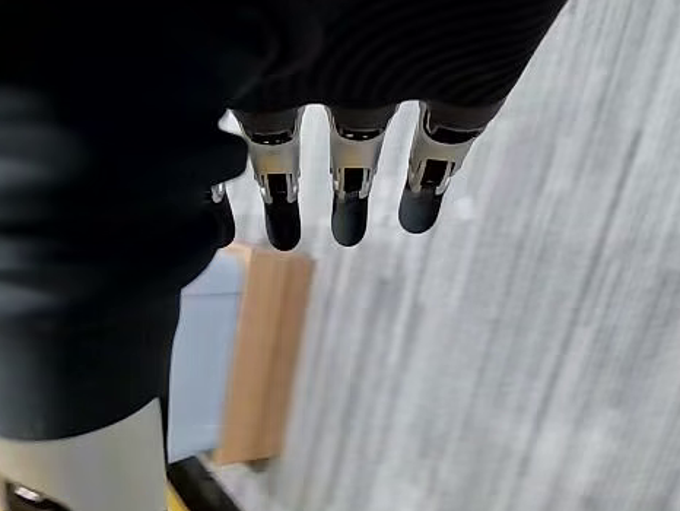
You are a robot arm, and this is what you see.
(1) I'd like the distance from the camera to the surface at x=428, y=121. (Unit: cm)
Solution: About 12.3cm.
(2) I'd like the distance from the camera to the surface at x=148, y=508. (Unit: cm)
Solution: About 7.6cm.
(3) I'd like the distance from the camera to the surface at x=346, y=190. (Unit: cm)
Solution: About 16.2cm.
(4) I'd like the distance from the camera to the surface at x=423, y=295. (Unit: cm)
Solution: About 65.6cm.
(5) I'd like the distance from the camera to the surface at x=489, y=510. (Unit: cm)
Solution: About 56.8cm.
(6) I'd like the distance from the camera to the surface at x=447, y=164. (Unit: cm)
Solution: About 14.2cm.
